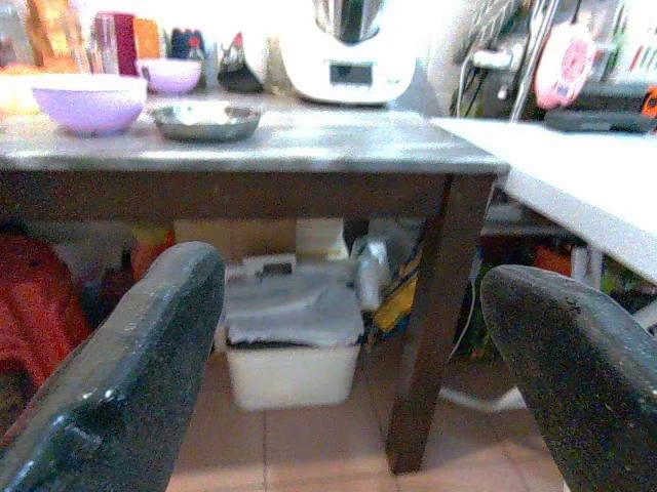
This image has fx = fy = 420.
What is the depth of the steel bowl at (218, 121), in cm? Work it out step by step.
Actual span ≈ 13.2 cm
Edges: (155, 121), (259, 121)
Apparent span = 259 − 155 = 104 px
Distance from the camera = focal length × actual span / apparent span = 420 × 13.2 / 104 = 53.3 cm
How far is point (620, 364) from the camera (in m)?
0.062
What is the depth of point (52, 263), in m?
0.766
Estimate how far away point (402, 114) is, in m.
0.834
